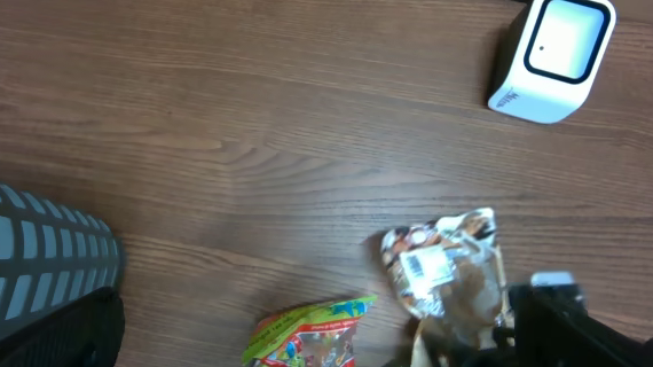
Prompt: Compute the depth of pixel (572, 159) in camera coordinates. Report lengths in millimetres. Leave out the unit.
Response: 459

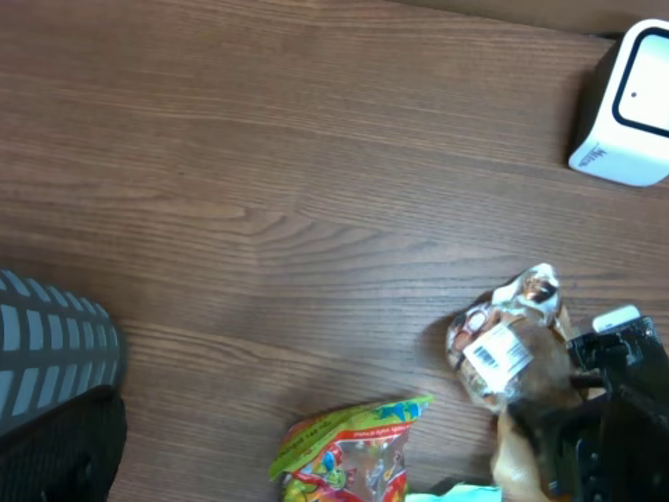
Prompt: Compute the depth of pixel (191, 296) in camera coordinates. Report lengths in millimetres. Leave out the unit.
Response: 432

